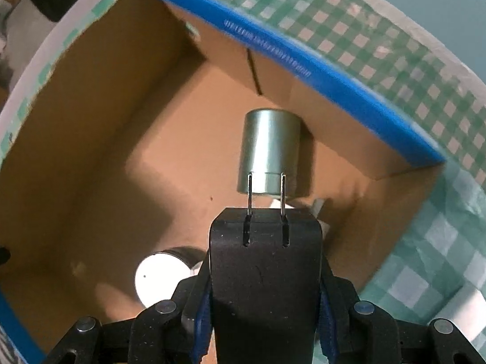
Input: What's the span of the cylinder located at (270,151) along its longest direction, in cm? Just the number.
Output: 6.1
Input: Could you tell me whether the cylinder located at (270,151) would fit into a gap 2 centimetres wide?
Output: no
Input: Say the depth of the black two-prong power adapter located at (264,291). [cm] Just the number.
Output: 8.4
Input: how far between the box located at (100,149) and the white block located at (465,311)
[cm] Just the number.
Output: 38.1
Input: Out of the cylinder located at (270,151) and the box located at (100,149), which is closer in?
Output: cylinder
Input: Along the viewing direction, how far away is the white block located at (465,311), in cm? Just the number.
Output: 18.4
